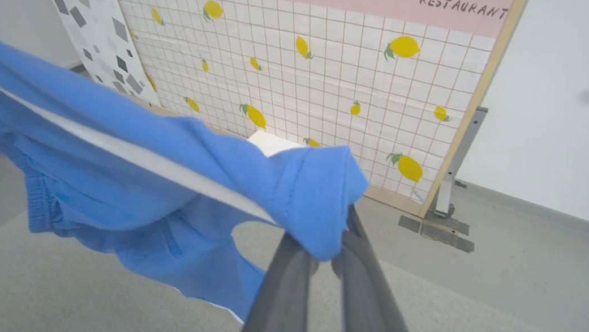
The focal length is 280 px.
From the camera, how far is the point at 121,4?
1075 mm

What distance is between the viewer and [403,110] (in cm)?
74.9

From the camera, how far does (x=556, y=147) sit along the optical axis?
2.471 ft

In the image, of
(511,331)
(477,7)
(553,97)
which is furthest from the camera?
(553,97)

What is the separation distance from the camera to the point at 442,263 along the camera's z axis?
0.818m

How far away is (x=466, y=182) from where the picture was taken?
97.9cm

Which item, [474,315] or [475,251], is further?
[475,251]

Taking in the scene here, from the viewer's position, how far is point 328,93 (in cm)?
84.2

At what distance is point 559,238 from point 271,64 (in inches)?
43.41

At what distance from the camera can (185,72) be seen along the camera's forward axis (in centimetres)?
113.1

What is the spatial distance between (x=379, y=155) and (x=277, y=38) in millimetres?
470

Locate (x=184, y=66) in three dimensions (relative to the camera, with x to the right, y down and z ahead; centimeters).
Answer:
(-41.8, -38.3, 110.9)

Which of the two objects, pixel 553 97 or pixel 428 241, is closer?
pixel 553 97

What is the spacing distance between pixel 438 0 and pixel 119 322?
80.9cm

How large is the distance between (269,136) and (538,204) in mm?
985

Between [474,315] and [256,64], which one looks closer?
[474,315]

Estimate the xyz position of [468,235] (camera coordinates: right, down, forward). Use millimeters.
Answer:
(580, 231, 881)

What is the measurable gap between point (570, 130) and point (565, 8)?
33.0 centimetres

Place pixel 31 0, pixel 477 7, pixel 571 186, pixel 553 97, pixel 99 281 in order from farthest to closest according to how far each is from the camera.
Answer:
pixel 31 0
pixel 571 186
pixel 553 97
pixel 477 7
pixel 99 281

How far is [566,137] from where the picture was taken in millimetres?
724

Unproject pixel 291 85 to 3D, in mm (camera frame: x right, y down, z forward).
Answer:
(-5, -257, 896)

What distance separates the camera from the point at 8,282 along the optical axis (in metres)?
0.468

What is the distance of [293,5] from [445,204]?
76.1cm
